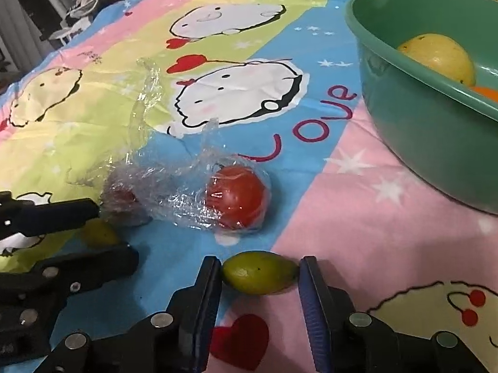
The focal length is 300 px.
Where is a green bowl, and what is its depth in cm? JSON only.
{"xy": [485, 154], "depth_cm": 9.3}
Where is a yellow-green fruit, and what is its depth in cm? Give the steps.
Position in the image: (257, 273)
Endpoints: (259, 251), (259, 295)
Size in pixels = 295 - 251 = 44 px
Physical size ≈ 1.8 cm
Distance = focal length × physical size / size in pixels = 300 × 1.8 / 44 = 12.3 cm
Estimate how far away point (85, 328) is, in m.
0.12
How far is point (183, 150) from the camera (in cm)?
18.8
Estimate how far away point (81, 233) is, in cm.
15.3
